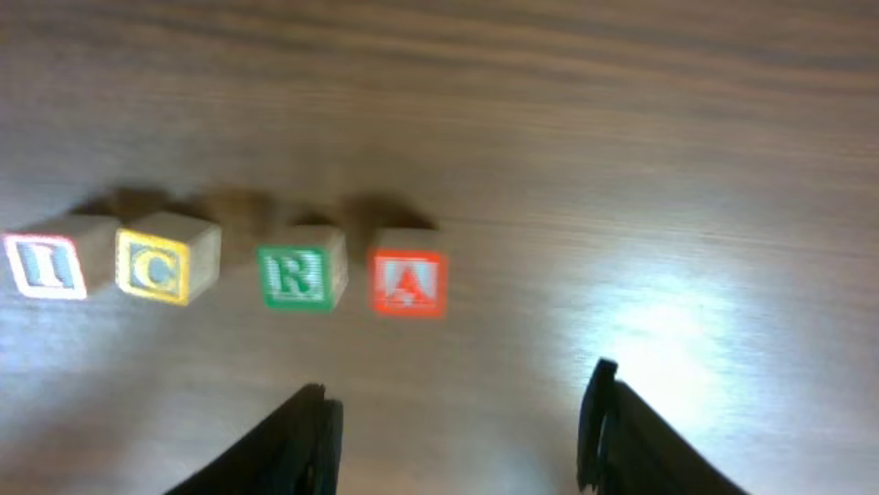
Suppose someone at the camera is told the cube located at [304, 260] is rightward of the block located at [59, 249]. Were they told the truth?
yes

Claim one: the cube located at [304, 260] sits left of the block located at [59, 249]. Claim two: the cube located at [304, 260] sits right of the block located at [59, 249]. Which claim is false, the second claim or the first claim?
the first claim

